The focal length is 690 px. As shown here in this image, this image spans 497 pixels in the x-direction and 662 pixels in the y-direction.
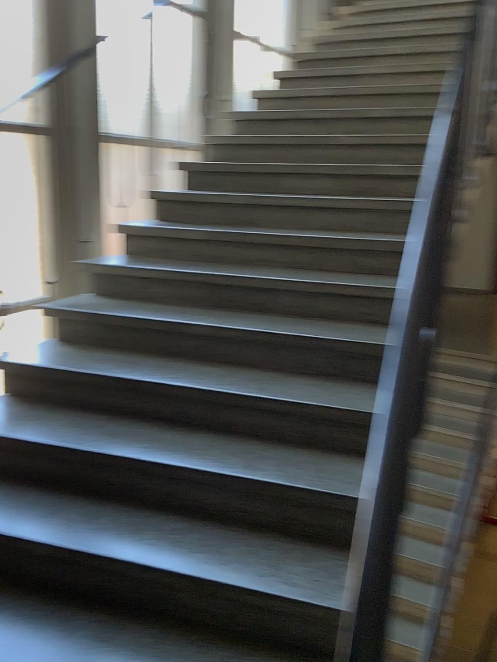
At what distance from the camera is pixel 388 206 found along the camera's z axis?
322 cm

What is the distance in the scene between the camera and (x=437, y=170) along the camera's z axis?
303 centimetres

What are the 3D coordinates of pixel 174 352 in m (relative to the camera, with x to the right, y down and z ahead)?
(-0.30, 0.09, 2.75)

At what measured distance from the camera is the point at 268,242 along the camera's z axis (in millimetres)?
3208

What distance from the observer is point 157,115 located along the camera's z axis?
4638mm

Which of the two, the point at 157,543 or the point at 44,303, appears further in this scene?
the point at 44,303

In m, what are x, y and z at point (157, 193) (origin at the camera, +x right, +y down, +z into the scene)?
(-0.50, -0.77, 3.83)

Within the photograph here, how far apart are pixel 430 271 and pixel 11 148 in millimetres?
2014

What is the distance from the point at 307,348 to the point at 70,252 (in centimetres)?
171

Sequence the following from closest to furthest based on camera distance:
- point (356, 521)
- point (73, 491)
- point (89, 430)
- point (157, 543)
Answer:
point (356, 521), point (157, 543), point (73, 491), point (89, 430)

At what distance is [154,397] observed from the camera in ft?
8.15

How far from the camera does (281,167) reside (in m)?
3.79

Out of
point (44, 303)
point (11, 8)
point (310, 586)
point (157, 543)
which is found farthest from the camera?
point (11, 8)

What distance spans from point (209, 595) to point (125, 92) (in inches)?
135

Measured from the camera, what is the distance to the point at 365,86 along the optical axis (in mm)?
4408

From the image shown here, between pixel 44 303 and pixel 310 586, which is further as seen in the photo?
pixel 44 303

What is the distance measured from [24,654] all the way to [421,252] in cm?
176

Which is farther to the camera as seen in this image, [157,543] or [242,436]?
[242,436]

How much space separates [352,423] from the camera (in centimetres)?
226

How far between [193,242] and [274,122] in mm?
1357

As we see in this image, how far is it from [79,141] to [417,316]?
2064 millimetres

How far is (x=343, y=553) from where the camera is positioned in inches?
77.0

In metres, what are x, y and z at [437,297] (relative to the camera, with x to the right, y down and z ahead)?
(0.63, -0.11, 2.31)
